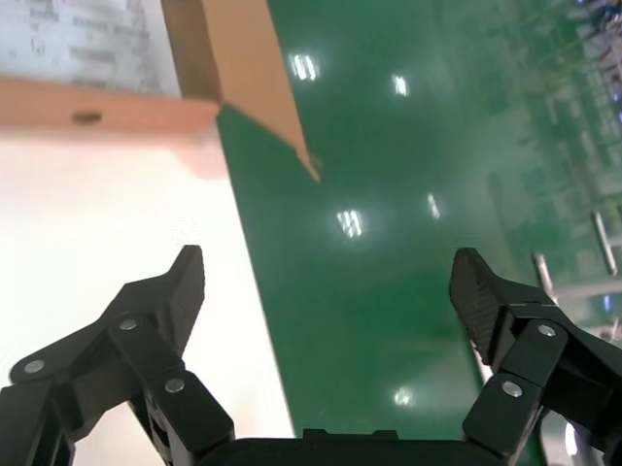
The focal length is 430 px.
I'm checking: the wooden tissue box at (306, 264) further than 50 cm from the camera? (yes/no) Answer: I can't see the wooden tissue box here.
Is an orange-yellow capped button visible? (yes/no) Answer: no
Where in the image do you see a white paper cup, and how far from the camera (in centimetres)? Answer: I can't tell, because I don't see any white paper cup.
